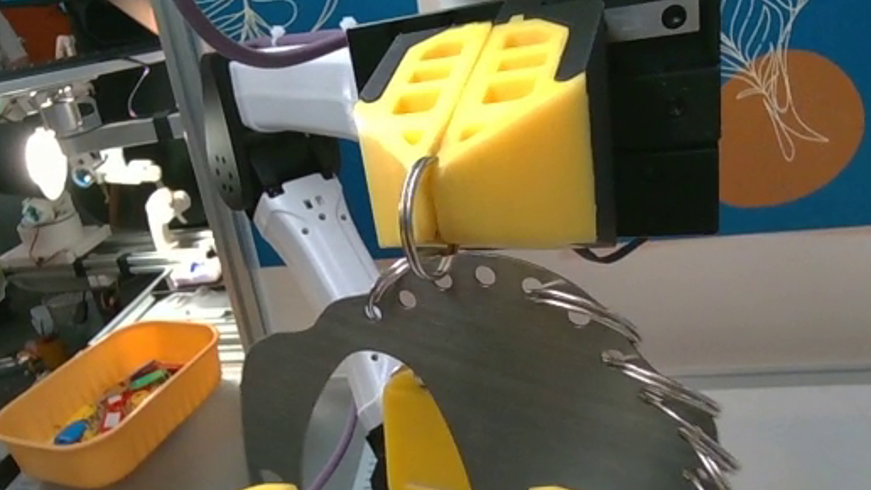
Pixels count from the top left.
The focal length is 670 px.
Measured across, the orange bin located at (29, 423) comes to 25 cm.
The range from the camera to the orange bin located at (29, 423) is 72 cm.
